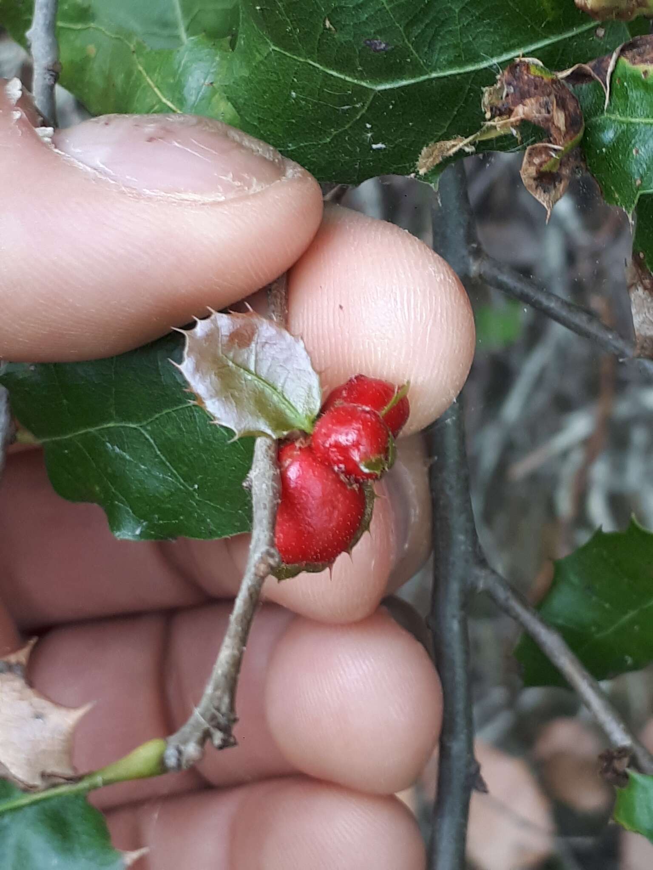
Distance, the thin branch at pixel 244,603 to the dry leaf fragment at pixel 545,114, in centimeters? 3.8 centimeters or so.
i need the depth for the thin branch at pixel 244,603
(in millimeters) Looks like 70 millimeters.
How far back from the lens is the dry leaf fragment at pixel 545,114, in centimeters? Roughly 7.9 centimeters.
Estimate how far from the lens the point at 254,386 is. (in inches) Roughly 3.1 inches from the viewpoint.
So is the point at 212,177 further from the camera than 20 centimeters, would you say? nope
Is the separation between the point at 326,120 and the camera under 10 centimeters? yep
